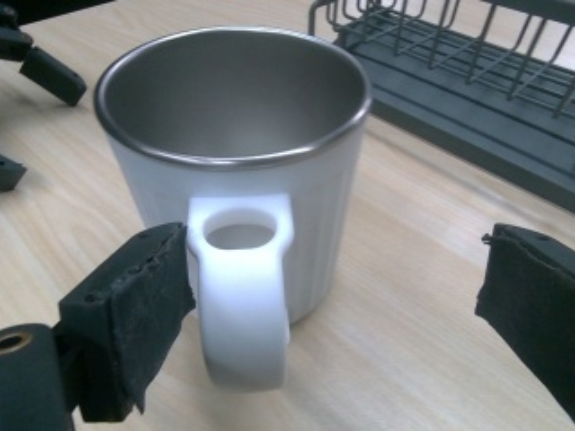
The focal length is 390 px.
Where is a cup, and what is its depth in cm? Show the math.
Position in the image: (232, 103)
Endpoints: (202, 28), (321, 302)
Apparent size = √((321 - 202)² + (302 - 28)²) = 299 px
Real size ≈ 12.9 cm
Distance = focal length × real size / apparent size = 390 × 12.9 / 299 = 16.8 cm
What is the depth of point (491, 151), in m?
0.25
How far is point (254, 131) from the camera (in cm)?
18.2
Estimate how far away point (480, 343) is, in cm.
17.6
